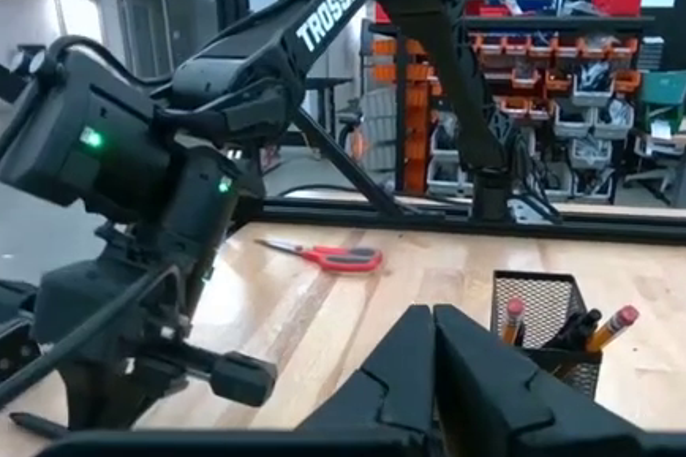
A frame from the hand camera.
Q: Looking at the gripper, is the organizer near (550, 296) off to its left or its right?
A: right
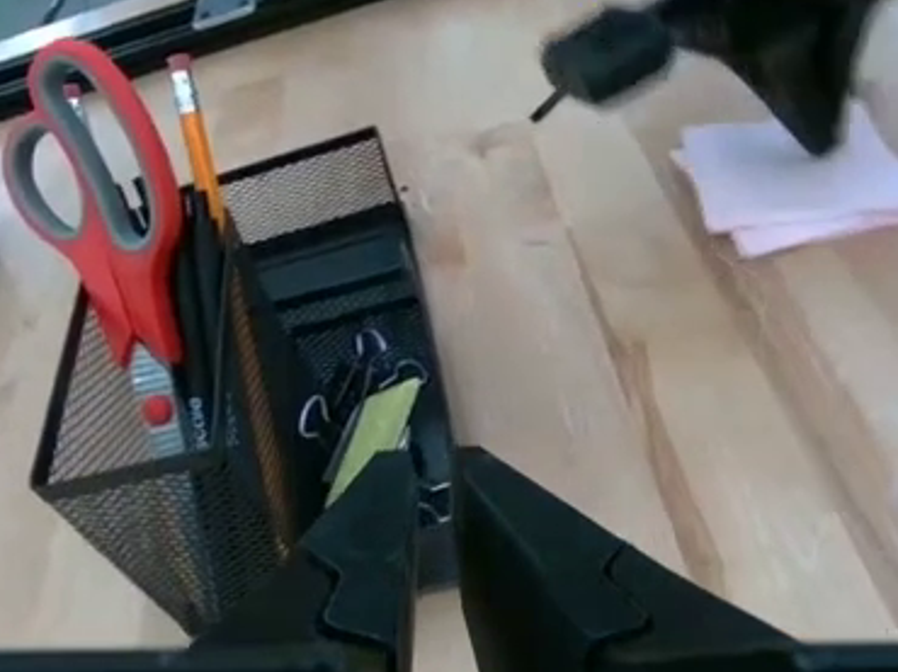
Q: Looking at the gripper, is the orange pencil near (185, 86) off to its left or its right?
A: left
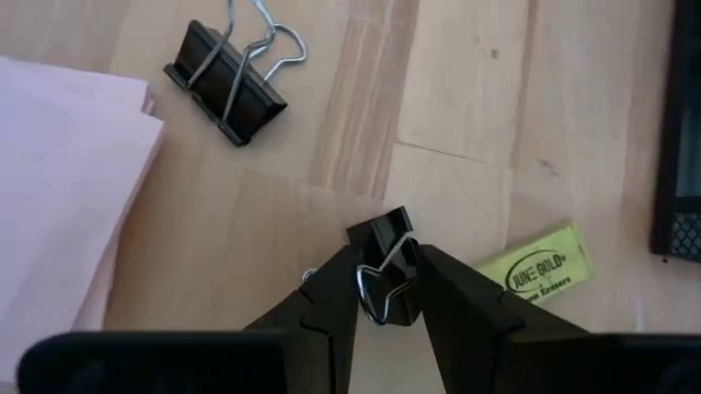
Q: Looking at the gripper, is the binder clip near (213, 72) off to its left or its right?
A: left
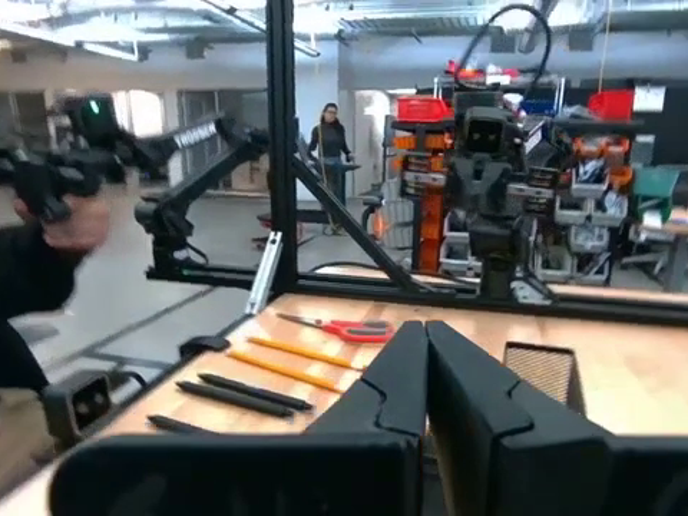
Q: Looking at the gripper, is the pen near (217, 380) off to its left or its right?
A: left
